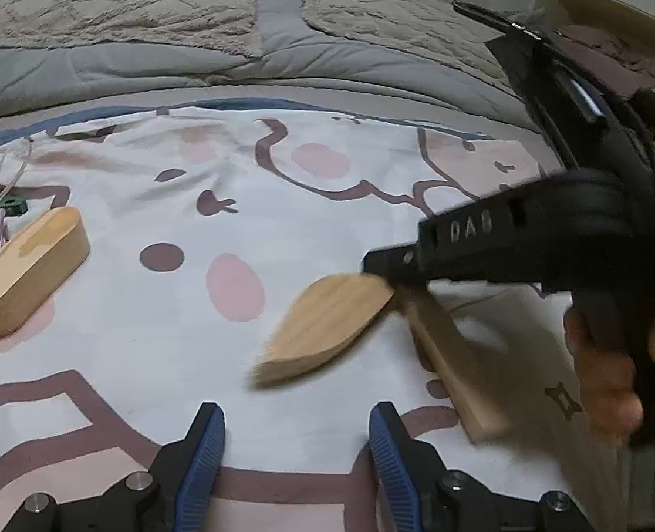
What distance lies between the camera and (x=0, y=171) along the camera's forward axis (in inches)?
7.95

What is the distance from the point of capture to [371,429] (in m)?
0.118

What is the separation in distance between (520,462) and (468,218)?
4.59 inches

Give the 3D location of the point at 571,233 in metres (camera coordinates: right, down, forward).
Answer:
(0.057, -0.010, 0.070)

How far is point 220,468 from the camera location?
4.20 inches

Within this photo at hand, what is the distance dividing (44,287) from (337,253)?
0.167 meters

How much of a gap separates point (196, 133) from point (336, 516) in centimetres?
28.0

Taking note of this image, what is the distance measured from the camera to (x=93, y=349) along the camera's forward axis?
0.430ft

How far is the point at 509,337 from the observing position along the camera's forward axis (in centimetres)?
19.5

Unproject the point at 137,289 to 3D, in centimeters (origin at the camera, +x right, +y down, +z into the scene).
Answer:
(-9.4, 0.9, 16.2)

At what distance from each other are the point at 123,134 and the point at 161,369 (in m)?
0.217

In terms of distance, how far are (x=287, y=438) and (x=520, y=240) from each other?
0.103 m

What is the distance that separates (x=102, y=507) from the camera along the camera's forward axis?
0.182ft

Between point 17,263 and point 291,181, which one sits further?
point 291,181

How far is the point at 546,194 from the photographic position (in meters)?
0.079

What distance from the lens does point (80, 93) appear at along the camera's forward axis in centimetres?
42.3

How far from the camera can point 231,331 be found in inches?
6.10

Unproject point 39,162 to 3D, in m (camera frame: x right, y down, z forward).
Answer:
(-0.228, -0.096, 0.217)

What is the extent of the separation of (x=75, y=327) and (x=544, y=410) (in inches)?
9.53

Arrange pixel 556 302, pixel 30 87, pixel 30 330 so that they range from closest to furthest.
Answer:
1. pixel 30 330
2. pixel 556 302
3. pixel 30 87

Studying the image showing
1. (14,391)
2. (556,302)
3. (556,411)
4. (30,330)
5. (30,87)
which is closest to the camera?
(14,391)

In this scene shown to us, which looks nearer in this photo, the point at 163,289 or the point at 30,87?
the point at 163,289

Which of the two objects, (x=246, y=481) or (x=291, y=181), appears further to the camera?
(x=291, y=181)
